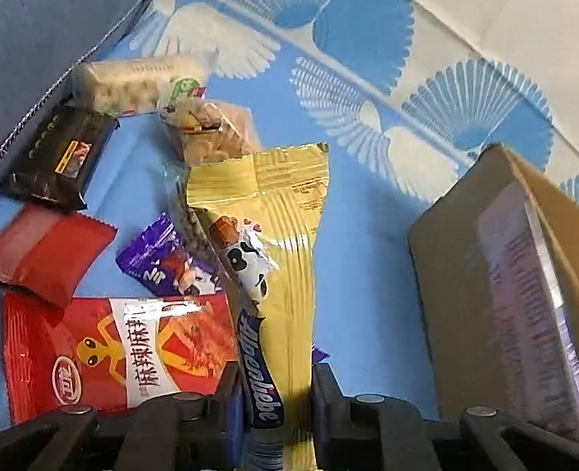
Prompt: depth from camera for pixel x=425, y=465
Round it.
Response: That's 7 centimetres.

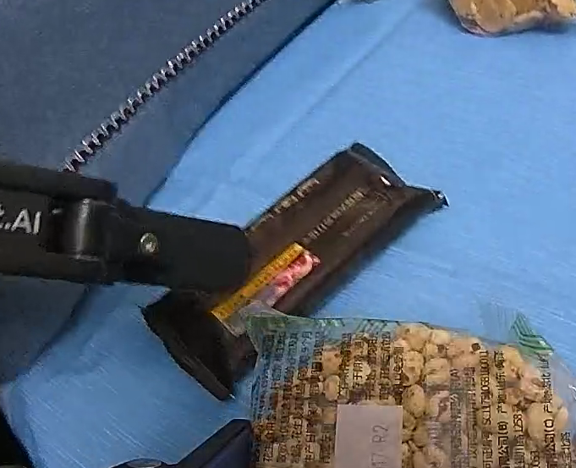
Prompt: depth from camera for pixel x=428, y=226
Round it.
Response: That's 25 centimetres.

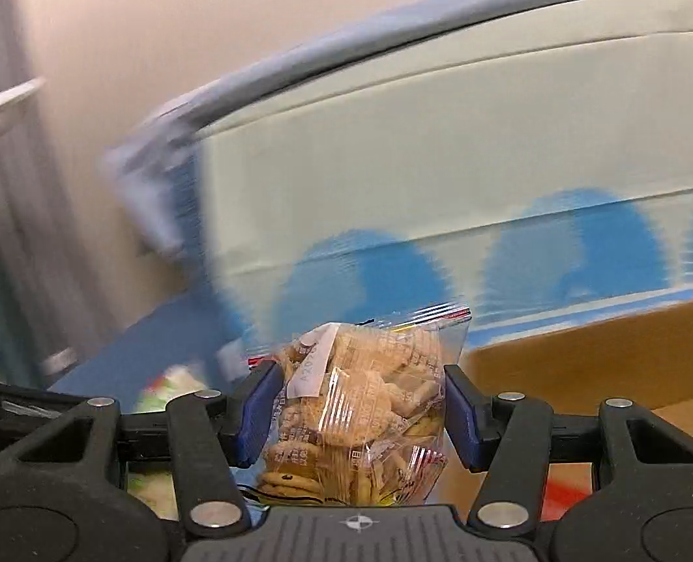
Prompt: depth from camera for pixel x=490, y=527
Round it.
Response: That's 6 centimetres.

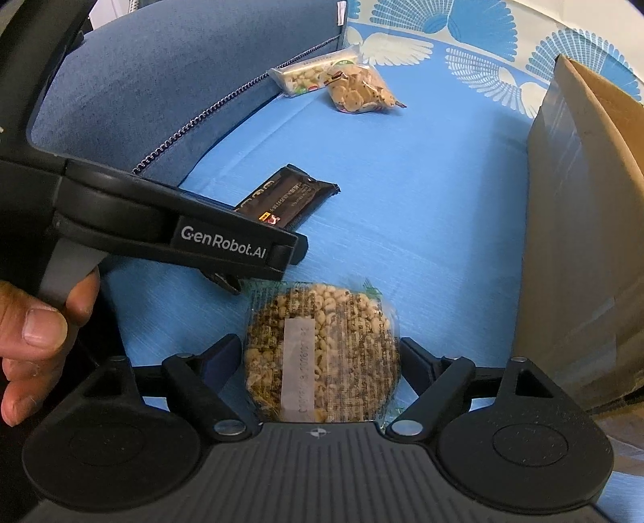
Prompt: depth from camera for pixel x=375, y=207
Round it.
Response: That's 23 centimetres.

